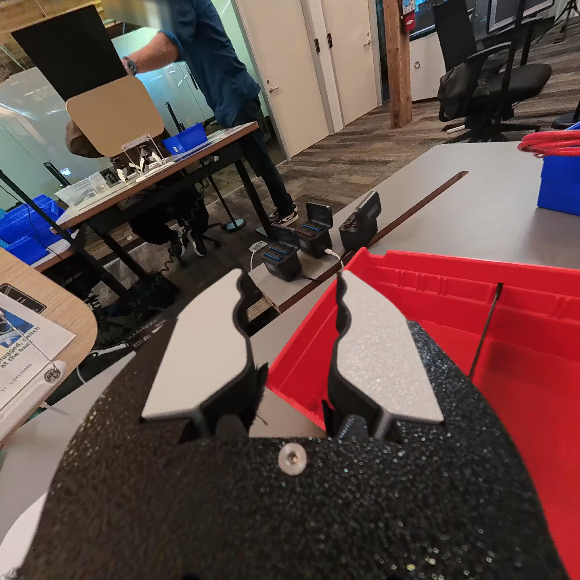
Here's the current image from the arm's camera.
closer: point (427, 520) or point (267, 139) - Point (427, 520).
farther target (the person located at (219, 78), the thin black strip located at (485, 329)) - The person.
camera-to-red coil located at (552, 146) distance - 27.8 cm.
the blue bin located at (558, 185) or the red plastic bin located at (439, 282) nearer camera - The red plastic bin.
